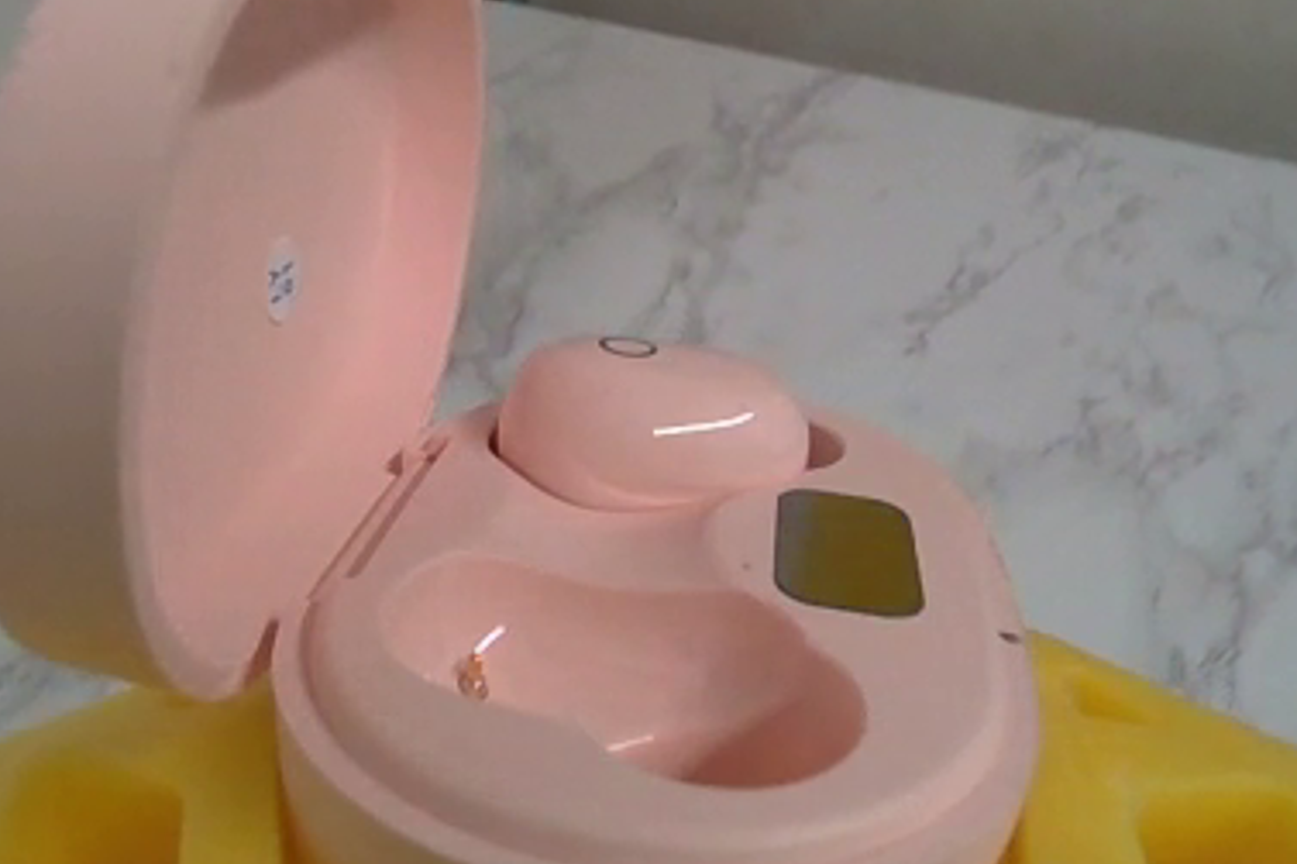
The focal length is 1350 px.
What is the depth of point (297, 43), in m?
0.080
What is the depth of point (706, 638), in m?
0.071
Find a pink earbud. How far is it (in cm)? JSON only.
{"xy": [610, 421], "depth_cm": 8.5}
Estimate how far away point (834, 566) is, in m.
0.076
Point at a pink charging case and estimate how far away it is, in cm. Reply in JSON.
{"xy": [658, 786], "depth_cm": 5.6}
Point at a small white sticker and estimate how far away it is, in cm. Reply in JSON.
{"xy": [283, 270], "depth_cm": 8.1}
